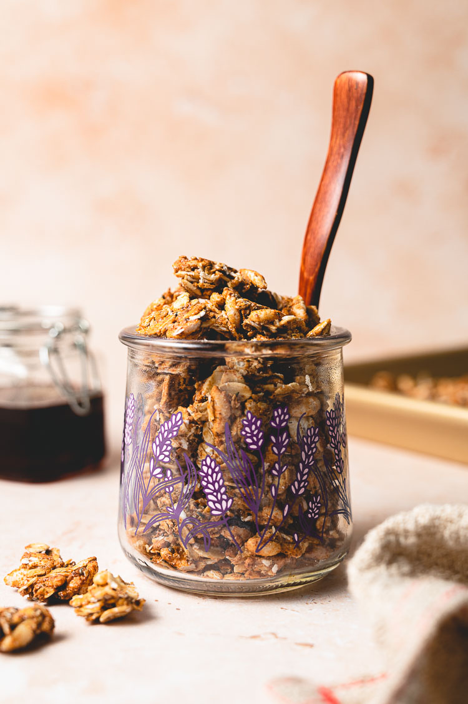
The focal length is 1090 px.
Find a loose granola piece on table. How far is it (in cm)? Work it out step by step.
Pixel: (50, 575)
Edge pixels: (7, 575), (93, 575)
Size in pixels = 93 - 7 = 86 px
Actual size ~ 2.7 cm
Distance = focal length * actual size / size in pixels = 1090 * 2.7 / 86 = 34.2 cm
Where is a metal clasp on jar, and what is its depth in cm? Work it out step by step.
Pixel: (60, 370)
Edge pixels: (58, 320), (83, 415)
Size in pixels = sqrt((83 - 58)**2 + (415 - 320)**2) = 98 px
Actual size ~ 4.3 cm
Distance = focal length * actual size / size in pixels = 1090 * 4.3 / 98 = 47.8 cm
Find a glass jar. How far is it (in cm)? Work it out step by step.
Pixel: (235, 463)
Edge pixels: (233, 342), (237, 593)
Size in pixels = sqrt((237 - 233)**2 + (593 - 342)**2) = 251 px
Actual size ~ 7.5 cm
Distance = focal length * actual size / size in pixels = 1090 * 7.5 / 251 = 32.6 cm
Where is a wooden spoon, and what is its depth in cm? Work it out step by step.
Pixel: (335, 177)
Edge pixels: (307, 303), (360, 71)
Size in pixels = sqrt((360 - 307)**2 + (303 - 71)**2) = 238 px
Actual size ~ 7.8 cm
Distance = focal length * actual size / size in pixels = 1090 * 7.8 / 238 = 35.7 cm
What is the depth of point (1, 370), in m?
0.484
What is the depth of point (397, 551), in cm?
30.2
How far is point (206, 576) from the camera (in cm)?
32.3
